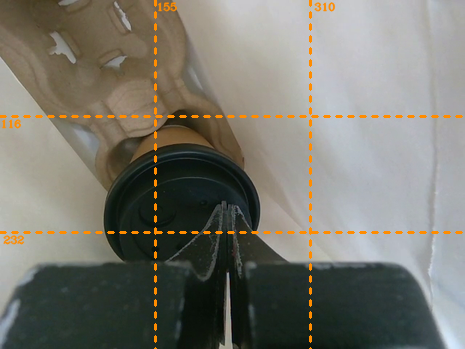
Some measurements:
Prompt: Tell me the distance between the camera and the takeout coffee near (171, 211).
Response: 0.172 metres

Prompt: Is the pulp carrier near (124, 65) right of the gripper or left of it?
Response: left

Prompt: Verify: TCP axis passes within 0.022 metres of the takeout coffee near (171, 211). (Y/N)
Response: N

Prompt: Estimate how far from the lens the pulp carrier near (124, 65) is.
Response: 0.226 metres

